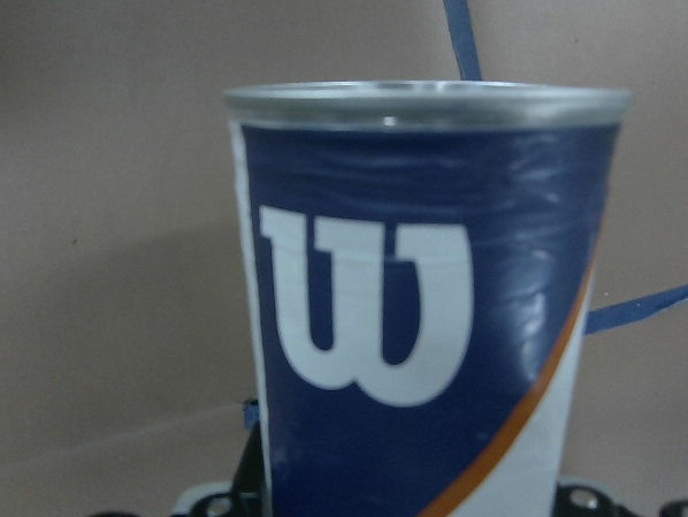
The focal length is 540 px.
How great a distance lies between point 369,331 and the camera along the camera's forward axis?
0.294 ft

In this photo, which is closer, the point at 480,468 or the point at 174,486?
the point at 480,468

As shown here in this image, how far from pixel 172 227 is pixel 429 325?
0.442 ft

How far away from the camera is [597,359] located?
0.788ft

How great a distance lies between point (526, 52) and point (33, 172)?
0.198 m

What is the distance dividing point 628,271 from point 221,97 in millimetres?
191

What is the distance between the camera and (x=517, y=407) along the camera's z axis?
208mm

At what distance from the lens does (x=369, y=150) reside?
0.084m

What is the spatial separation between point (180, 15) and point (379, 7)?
76mm

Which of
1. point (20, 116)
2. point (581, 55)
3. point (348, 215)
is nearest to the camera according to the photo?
point (348, 215)

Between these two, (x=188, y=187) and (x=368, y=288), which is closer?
(x=368, y=288)

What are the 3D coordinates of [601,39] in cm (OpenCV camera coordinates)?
(11.3, -9.6, 23.3)

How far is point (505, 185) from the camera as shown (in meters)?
0.148

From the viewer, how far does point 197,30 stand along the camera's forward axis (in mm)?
196

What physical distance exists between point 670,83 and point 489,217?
0.630 ft

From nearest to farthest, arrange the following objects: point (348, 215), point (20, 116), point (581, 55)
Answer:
point (348, 215) < point (20, 116) < point (581, 55)

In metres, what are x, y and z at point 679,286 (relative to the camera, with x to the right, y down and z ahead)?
(0.156, 0.013, 0.249)

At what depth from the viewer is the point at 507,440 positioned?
0.328 feet

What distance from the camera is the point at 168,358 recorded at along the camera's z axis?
199 mm

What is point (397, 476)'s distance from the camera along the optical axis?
0.096m

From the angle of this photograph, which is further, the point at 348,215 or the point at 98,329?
the point at 98,329

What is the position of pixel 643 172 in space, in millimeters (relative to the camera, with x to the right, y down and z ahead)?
(135, -39, 241)

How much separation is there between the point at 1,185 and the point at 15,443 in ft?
0.298
